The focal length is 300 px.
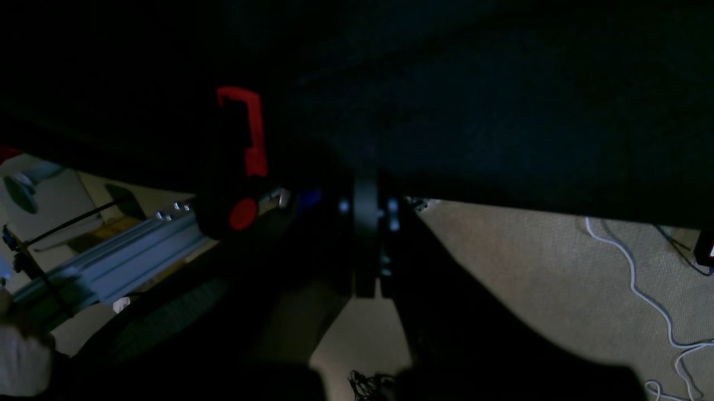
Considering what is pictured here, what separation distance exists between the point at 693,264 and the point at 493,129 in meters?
0.963

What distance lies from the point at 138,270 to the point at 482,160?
0.492 metres

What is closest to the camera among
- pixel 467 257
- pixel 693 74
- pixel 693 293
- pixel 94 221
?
pixel 693 74

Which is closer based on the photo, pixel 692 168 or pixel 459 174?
pixel 692 168

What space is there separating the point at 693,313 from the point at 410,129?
107.8 centimetres

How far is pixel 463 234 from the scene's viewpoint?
102.7cm

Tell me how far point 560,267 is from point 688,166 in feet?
3.152

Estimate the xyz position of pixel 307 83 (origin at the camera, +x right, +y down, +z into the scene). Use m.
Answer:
(-0.029, -0.063, 0.160)

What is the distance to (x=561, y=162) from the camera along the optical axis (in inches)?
4.42

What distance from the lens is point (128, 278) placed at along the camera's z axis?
422 mm

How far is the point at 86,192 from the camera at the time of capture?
265.2cm

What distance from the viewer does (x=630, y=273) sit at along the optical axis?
80.0 cm

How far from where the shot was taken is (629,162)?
101mm

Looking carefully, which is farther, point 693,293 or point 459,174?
point 693,293

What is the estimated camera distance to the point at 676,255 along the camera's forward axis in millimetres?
727

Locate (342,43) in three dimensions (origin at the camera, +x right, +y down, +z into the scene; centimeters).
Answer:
(-0.9, -7.4, 13.8)

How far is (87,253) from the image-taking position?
40.2 centimetres

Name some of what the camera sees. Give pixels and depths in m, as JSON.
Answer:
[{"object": "red clamp", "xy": [244, 138], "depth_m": 0.188}]
